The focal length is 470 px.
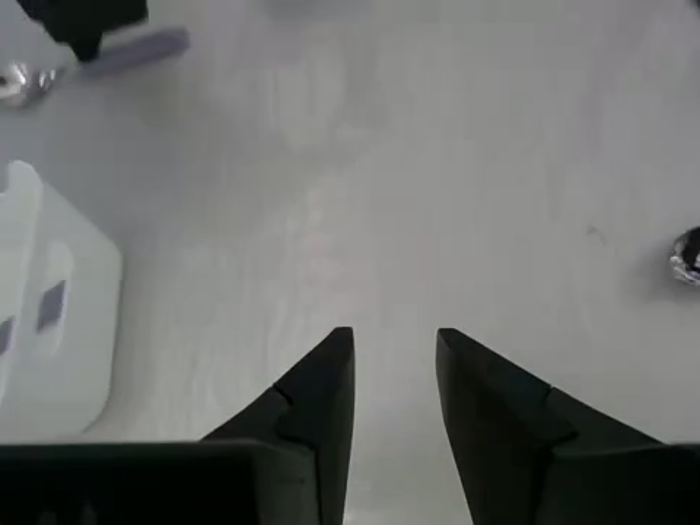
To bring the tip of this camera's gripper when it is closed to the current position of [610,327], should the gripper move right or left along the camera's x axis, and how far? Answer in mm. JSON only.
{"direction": "right", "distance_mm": 125}

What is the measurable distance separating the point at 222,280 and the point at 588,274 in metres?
0.21

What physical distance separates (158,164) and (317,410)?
303 millimetres

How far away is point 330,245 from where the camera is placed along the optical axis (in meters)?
0.28

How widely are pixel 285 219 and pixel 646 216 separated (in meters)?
0.21

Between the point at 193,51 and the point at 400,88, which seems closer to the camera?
the point at 400,88

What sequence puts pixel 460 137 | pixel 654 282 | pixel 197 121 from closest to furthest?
pixel 654 282 < pixel 460 137 < pixel 197 121

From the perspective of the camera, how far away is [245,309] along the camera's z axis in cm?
27.9

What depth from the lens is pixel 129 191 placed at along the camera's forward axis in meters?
0.32

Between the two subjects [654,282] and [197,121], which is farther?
[197,121]

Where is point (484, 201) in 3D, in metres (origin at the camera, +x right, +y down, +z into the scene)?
(0.080, -0.036, 0.280)

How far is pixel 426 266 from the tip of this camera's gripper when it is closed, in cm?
16.7

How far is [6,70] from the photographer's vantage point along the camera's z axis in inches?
15.07

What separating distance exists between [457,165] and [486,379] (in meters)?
0.23

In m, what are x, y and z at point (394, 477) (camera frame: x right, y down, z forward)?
(0.022, 0.108, 0.235)

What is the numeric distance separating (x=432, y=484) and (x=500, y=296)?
0.342ft

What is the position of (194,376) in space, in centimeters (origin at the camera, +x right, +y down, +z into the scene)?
(-8.9, 6.6, 27.0)

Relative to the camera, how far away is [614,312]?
24.6cm

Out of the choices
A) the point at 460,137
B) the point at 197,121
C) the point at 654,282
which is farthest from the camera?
the point at 197,121

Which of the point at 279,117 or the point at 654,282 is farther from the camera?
the point at 279,117

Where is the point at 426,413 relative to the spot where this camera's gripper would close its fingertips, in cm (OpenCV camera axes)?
(2.9, 5.8, 13.4)

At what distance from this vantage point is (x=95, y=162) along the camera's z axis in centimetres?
33.6

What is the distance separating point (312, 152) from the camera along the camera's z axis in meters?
0.31

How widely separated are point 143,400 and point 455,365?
23.6cm

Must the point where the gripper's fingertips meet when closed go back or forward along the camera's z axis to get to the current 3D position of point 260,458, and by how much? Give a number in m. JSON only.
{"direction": "back", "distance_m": 0.074}

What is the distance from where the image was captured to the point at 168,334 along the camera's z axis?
28.1 centimetres

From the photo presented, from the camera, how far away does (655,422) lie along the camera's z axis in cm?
22.5
